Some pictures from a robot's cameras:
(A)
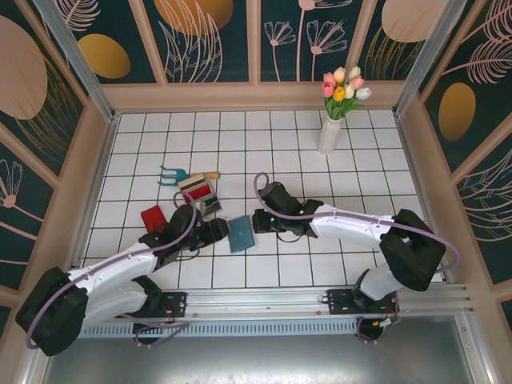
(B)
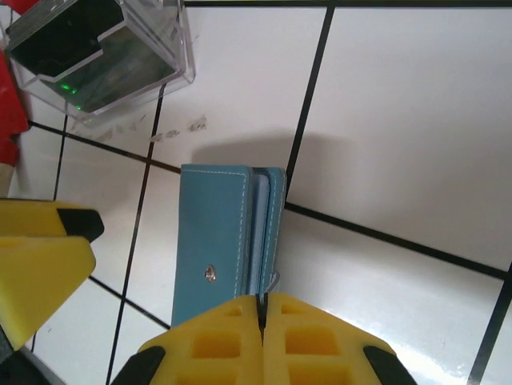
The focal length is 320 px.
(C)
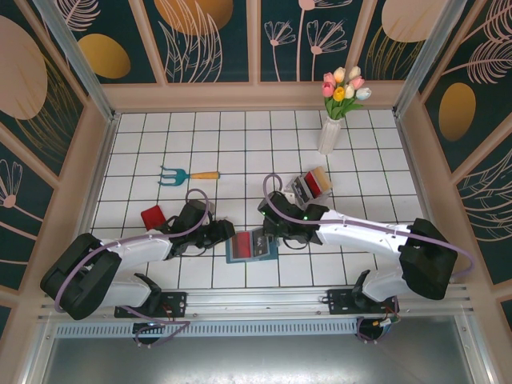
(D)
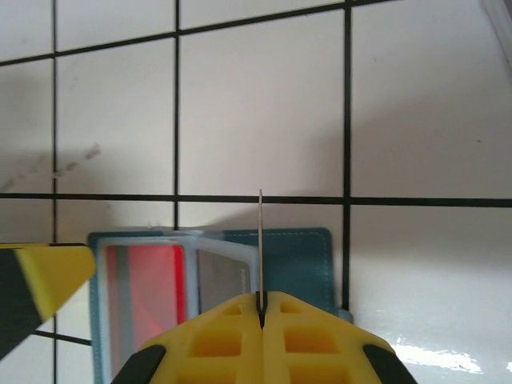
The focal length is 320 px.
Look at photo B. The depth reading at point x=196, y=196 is 152 millimeters.
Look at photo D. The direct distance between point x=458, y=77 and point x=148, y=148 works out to 171 millimeters.
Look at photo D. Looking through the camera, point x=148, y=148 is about 198 millimeters away.
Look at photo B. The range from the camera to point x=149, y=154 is 209 millimeters.
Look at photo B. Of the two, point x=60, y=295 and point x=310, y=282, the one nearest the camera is point x=60, y=295.
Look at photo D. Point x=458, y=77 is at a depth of 144 millimeters.
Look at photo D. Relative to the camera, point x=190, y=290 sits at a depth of 181 millimeters.
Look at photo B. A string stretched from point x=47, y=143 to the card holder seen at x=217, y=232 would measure 209 millimeters.
